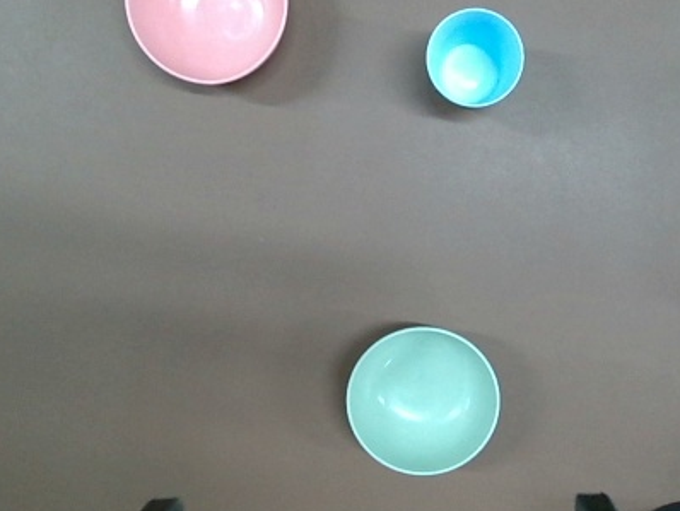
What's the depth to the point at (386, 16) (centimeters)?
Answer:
59.1 centimeters
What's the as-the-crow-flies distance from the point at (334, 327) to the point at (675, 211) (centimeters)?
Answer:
33.4 centimeters
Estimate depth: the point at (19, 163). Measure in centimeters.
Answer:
65.4 centimeters
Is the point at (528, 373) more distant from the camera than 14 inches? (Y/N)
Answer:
Y
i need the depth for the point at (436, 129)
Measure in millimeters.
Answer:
595 millimeters
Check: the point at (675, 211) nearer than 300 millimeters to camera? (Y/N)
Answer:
N
